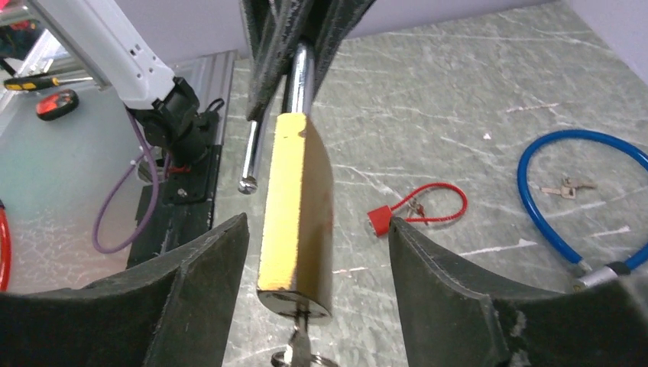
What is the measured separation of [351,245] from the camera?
1.468ft

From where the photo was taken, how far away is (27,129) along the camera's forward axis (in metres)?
0.696

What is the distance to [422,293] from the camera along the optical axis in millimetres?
92

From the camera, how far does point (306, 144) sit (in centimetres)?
9.1

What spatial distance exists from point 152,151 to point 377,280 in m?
0.453

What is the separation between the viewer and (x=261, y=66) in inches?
5.02

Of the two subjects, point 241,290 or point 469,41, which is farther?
point 469,41

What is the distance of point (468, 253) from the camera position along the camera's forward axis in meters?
0.417

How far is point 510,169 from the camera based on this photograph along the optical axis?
476 mm

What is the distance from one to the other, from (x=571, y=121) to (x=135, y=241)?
2.267 ft

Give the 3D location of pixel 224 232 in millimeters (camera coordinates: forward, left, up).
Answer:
(117, 37, -18)

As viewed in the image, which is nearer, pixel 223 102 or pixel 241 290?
pixel 241 290

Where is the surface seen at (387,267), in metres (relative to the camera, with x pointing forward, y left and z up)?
(0.423, -0.074, -0.110)

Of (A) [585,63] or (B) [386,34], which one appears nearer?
(A) [585,63]

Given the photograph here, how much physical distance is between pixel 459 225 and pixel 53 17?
21.39 inches

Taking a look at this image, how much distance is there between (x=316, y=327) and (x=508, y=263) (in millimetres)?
246

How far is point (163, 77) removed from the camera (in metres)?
0.447
